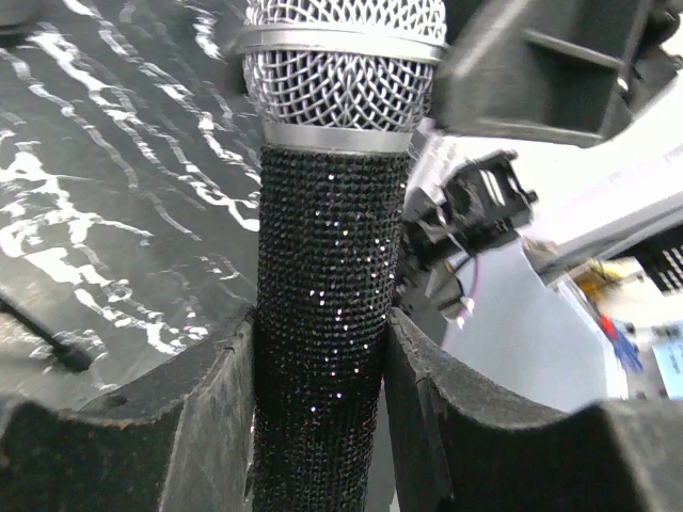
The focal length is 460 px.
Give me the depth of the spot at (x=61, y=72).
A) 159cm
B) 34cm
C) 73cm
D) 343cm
B
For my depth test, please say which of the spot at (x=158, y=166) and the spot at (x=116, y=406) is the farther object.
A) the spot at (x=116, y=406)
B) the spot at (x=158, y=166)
B
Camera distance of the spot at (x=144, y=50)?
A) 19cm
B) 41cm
B
